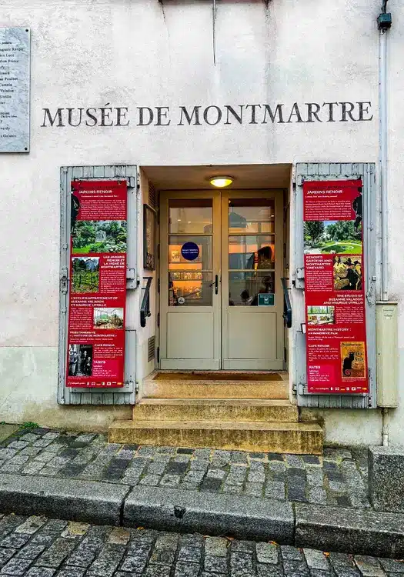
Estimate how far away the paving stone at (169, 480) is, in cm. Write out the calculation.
Endpoints: (159, 482), (179, 484)
Actual size ~ 17.4 cm
Apparent size = sqrt((179 - 159)**2 + (484 - 482)**2) = 20 px
Focal length ~ 440 px
Depth = focal length * actual size / apparent size = 440 * 17.4 / 20 = 382.8 cm
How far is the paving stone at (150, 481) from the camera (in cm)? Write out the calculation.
Endpoints: (138, 483), (158, 483)
Actual size ~ 18.5 cm
Apparent size = 158 - 138 = 20 px
Depth = focal length * actual size / apparent size = 440 * 18.5 / 20 = 407.0 cm
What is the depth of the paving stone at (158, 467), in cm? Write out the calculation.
Endpoints: (148, 467), (166, 467)
Actual size ~ 16.9 cm
Apparent size = 166 - 148 = 18 px
Depth = focal length * actual size / apparent size = 440 * 16.9 / 18 = 413.1 cm
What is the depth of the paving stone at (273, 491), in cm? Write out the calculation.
Endpoints: (264, 490), (285, 490)
Actual size ~ 17.3 cm
Apparent size = 285 - 264 = 21 px
Depth = focal length * actual size / apparent size = 440 * 17.3 / 21 = 362.5 cm
